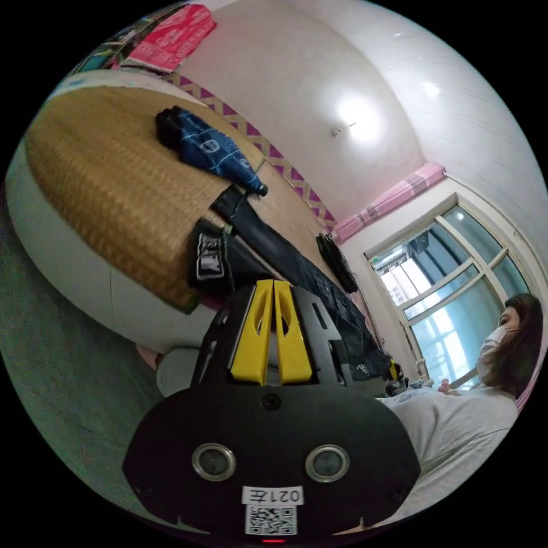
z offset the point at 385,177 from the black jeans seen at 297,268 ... 1.53 m
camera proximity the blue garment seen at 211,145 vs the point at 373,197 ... the blue garment seen at 211,145
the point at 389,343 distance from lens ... 1.61 m
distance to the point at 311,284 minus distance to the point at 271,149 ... -1.35 m
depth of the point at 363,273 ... 2.28 m
